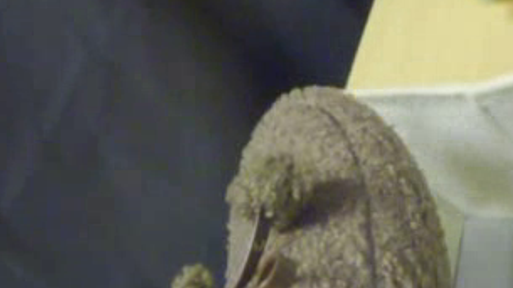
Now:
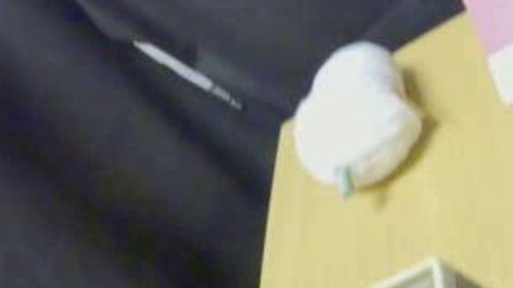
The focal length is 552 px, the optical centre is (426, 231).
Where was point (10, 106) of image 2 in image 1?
out of view
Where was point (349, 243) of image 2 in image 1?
[472, 45]
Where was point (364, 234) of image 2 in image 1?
[492, 40]
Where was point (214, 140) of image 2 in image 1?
out of view
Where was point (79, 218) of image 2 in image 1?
out of view
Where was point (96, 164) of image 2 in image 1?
out of view
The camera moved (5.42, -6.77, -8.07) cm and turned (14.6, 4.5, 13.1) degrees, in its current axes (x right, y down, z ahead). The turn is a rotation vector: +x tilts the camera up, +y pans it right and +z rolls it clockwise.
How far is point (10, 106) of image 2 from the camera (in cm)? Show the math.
Same point in image 1: out of view, so can't triangulate
Estimated depth ≈ 53.2 cm
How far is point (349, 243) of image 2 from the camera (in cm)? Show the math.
Same point in image 1: (472, 45)
Lens distortion: too large to triangulate
Estimated depth ≈ 57.7 cm
